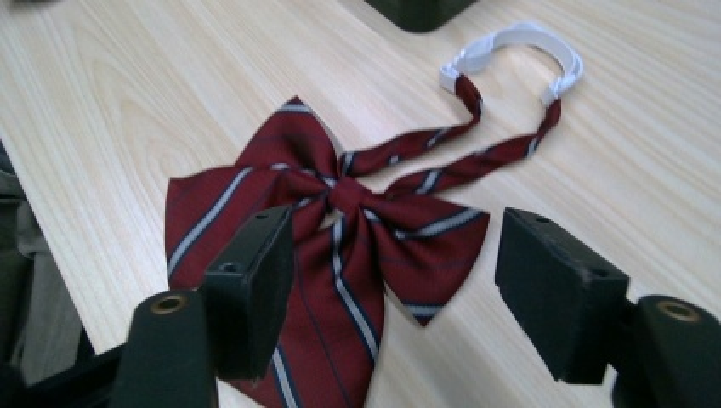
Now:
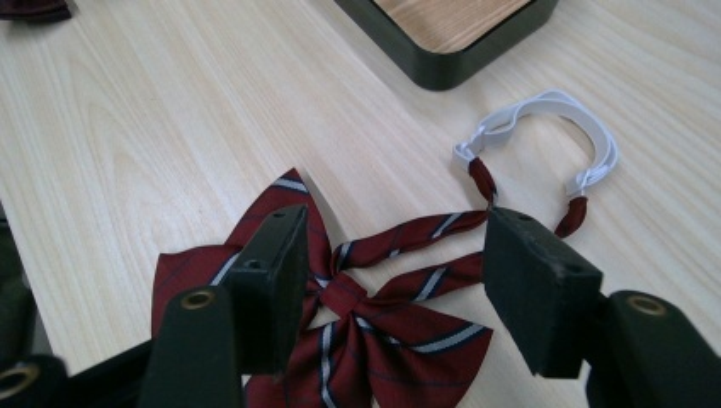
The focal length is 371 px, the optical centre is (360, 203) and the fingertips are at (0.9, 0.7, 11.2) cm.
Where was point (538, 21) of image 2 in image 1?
out of view
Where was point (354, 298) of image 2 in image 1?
[361, 194]
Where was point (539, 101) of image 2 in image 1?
[512, 30]
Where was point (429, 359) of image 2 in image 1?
[434, 240]
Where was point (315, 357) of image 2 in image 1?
[326, 254]
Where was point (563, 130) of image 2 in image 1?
[534, 57]
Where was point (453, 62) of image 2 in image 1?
[432, 8]
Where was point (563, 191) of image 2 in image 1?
[539, 103]
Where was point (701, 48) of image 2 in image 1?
out of view
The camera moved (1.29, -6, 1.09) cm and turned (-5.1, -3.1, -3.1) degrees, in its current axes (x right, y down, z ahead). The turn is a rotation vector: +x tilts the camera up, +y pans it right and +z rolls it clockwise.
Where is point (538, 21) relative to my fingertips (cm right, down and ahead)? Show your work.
In image 1: out of view, so can't triangulate
Depth by eye ~ 19.8 cm
Right of the camera ~ 9.6 cm
Down from the camera ~ -9.9 cm
From the fingertips = (right, down, depth) - fingertips = (9.6, -9.9, 19.8) - (0.9, 0.7, 11.2) = (8.7, -10.6, 8.6) cm
Would closing now pinch that exact spot? no
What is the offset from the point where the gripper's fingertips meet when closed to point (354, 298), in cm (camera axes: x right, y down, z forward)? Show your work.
In image 1: (361, 194)
Lens distortion: small
Without the rotation = (361, 194) rotated by (5.1, 3.1, 3.1) degrees = (383, 161)
Parallax in y = 161 - 298 = -137 px
Pixels from centre = 161 - 203 = -42 px
Depth = (focal length * move down - pixels from centre * move ahead) / parallax = (371 * (-6) - (-42) * 1.09) / (-137) = (-2226 - (-45.78)) / (-137) = -2180.22 / (-137) = 15.9 cm
Right of the camera = (x - centre x) * depth / focal length = (354 - 360) * 15.9 / 371 = -0.3 cm
Down from the camera = (y - centre y) * depth / focal length = (298 - 203) * 15.9 / 371 = 4.1 cm
From the fingertips = (right, down, depth) - fingertips = (-0.3, 4.1, 15.9) - (0.9, 0.7, 11.2) = (-1.2, 3.4, 4.7) cm
Would closing now pinch that exact spot? no
